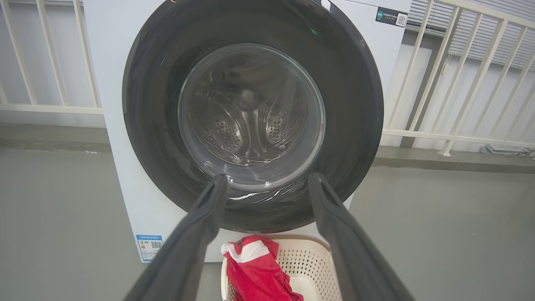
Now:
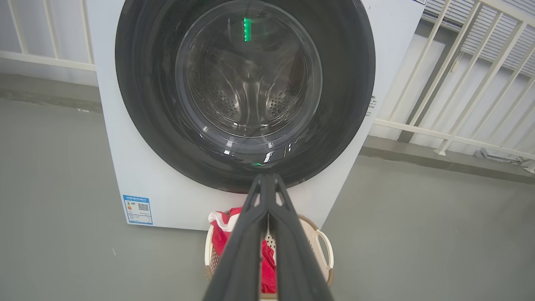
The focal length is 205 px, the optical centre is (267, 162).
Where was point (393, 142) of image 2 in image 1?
[395, 149]
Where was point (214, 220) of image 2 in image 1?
[227, 252]
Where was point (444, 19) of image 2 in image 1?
[427, 26]
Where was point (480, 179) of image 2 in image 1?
[490, 176]
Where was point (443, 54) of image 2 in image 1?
[432, 59]
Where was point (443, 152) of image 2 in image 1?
[447, 153]
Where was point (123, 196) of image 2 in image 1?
[137, 236]
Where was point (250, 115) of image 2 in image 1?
[252, 141]
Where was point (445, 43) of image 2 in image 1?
[431, 48]
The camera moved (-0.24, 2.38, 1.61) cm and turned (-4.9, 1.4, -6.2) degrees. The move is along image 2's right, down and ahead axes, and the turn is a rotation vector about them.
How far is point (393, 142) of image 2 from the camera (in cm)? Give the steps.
In image 1: (395, 149)
Lens distortion: small
Corrected for the turn = (395, 149) rotated by (4.9, -1.4, 6.2) degrees = (390, 145)
Disparity in x = 390 − 393 = -3 px, too small to triangulate
Depth by eye ≈ 171.0 cm
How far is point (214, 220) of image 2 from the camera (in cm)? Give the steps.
In image 1: (227, 252)
Lens distortion: small
Corrected for the turn = (227, 252) rotated by (4.9, -1.4, 6.2) degrees = (215, 227)
Disparity in y = 227 − 220 = 7 px, too small to triangulate
Depth by eye ≈ 52.0 cm
